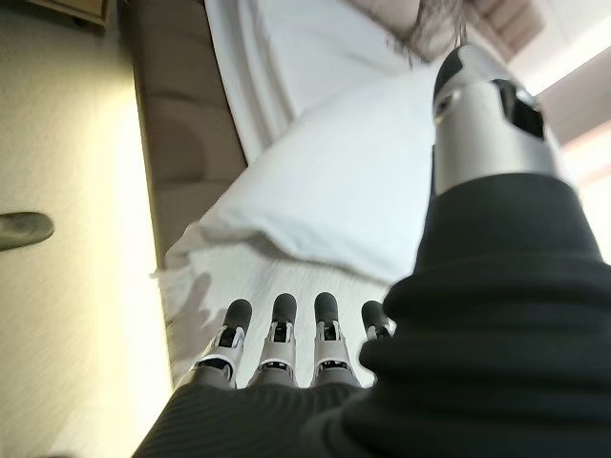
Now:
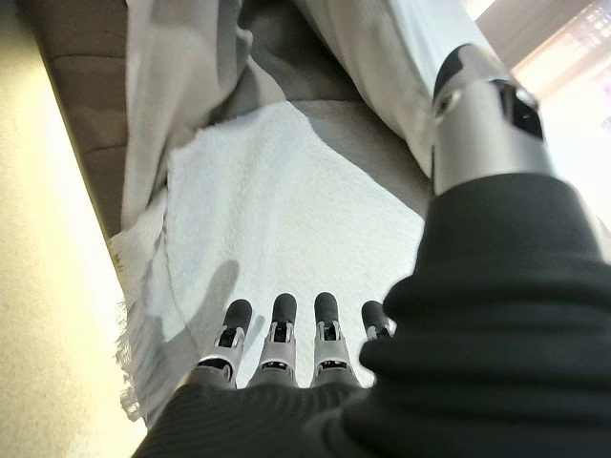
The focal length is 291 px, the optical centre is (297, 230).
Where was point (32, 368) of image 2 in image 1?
[62, 364]
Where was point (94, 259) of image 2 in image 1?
[136, 270]
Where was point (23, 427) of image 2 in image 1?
[41, 419]
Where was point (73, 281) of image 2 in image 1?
[115, 288]
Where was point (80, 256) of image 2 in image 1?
[126, 265]
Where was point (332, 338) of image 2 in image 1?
on the gripper
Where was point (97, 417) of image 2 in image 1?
[106, 424]
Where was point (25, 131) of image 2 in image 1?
[105, 145]
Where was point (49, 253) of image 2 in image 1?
[100, 258]
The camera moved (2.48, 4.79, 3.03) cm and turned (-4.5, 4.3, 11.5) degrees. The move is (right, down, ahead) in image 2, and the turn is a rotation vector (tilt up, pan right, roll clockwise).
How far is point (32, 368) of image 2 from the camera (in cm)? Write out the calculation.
Same point in image 1: (62, 364)
Lens distortion: small
Corrected for the turn = (62, 364) rotated by (4.5, -4.3, -11.5) degrees = (65, 391)
Parallax in x = 65 - 32 = 33 px
Pixels from centre = 65 - 297 = -232 px
Depth = (focal length * move right - pixels from centre * move ahead) / parallax = (291 * 2.48 - (-232) * 3.03) / 33 = (721.68 - (-702.96)) / 33 = 1424.64 / 33 = 43.2 cm
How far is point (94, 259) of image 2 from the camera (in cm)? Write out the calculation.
Same point in image 1: (136, 270)
Lens distortion: small
Corrected for the turn = (136, 270) rotated by (4.5, -4.3, -11.5) degrees = (118, 283)
Parallax in x = 118 - 94 = 24 px
Pixels from centre = 118 - 297 = -179 px
Depth = (focal length * move right - pixels from centre * move ahead) / parallax = (291 * 2.48 - (-179) * 3.03) / 24 = (721.68 - (-542.37)) / 24 = 1264.05 / 24 = 52.7 cm
